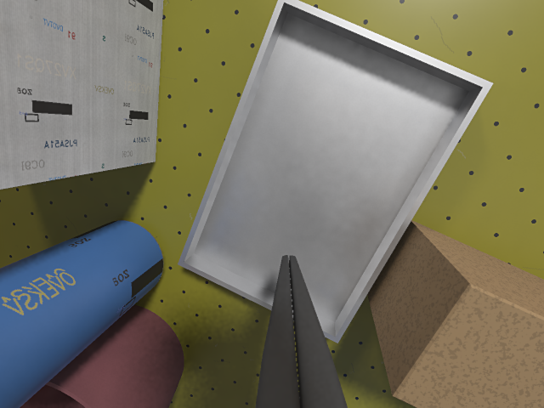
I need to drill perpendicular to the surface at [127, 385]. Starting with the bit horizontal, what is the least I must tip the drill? 3 deg
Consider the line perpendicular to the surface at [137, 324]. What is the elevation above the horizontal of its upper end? 7 deg
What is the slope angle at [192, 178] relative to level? 0 deg
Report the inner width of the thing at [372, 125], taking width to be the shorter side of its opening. 10 cm
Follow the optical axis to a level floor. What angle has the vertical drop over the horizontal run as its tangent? 74 deg
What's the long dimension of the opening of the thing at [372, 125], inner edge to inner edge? 15 cm
